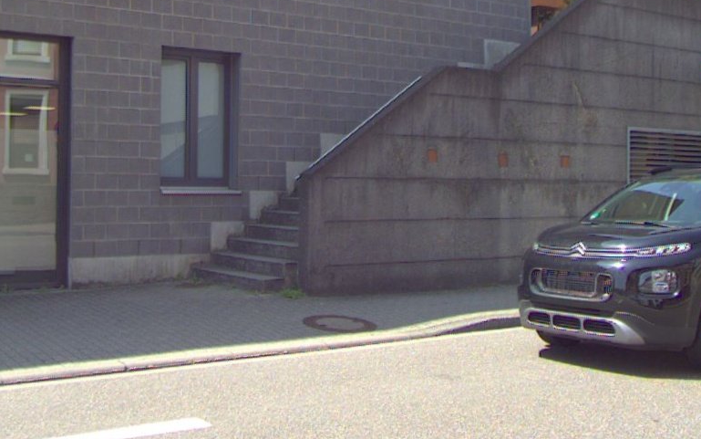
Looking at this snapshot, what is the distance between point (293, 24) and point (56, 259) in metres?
4.57

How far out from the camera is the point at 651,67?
1428 cm

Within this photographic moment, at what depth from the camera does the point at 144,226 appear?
11266 millimetres

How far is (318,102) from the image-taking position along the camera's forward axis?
1294cm

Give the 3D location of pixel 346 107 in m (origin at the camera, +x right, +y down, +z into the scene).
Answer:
(-0.08, -1.59, 13.25)

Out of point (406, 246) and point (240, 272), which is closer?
point (240, 272)

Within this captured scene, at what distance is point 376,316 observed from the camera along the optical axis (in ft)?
30.6

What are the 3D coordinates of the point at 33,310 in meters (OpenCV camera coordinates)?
(-3.15, 0.88, 8.67)

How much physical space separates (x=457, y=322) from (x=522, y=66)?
457 centimetres

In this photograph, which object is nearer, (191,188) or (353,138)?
(353,138)

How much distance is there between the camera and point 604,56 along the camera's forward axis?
13637 millimetres

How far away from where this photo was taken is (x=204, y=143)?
1217 cm

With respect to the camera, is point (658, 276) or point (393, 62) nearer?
point (658, 276)

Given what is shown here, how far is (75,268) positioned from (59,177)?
1103 millimetres

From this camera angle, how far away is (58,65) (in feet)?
34.9

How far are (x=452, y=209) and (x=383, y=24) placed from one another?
333 cm

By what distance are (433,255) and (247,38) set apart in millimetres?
3748

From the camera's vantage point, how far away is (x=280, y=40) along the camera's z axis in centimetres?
1247

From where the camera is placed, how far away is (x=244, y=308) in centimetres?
907

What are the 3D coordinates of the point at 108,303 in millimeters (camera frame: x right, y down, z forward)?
(-2516, 836, 9142)

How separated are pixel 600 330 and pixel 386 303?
2.22 metres

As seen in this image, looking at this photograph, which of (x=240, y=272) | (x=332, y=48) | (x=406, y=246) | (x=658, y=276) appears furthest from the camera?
(x=332, y=48)

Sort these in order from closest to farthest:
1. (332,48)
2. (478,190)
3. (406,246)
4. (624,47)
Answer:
1. (406,246)
2. (478,190)
3. (332,48)
4. (624,47)
